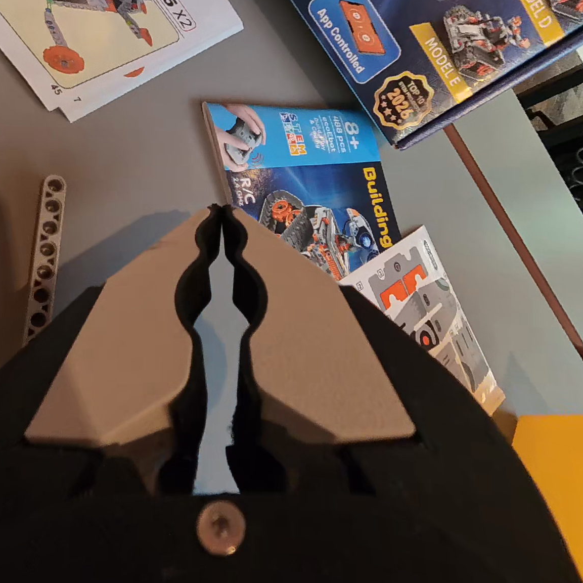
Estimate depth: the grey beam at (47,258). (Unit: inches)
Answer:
The depth is 5.1in.
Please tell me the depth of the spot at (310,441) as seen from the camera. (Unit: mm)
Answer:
Estimated at 70mm.
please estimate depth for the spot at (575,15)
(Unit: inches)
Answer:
It's about 7.9in away.
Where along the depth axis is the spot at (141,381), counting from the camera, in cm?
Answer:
The spot at (141,381) sits about 7.2cm away.
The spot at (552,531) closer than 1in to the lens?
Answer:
No
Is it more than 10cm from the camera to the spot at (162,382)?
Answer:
No
